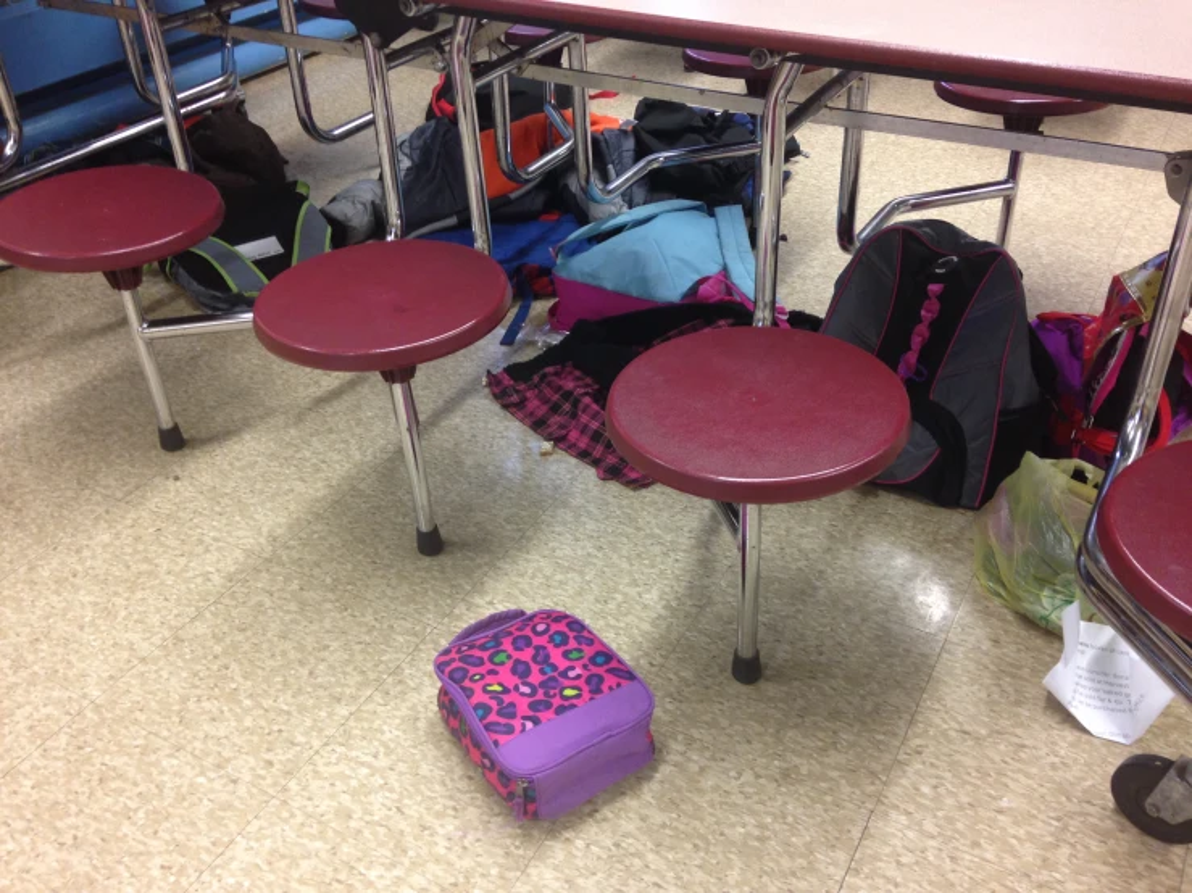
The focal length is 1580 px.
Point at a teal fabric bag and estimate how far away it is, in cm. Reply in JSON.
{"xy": [657, 252], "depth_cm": 279.7}
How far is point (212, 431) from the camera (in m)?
2.678
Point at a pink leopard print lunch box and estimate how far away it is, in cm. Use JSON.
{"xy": [544, 710], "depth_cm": 197.9}
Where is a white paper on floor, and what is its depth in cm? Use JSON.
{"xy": [1105, 682], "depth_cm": 204.7}
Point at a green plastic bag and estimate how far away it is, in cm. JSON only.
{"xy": [1036, 539], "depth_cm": 220.9}
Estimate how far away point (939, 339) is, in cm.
240.3
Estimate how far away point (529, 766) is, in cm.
191.6
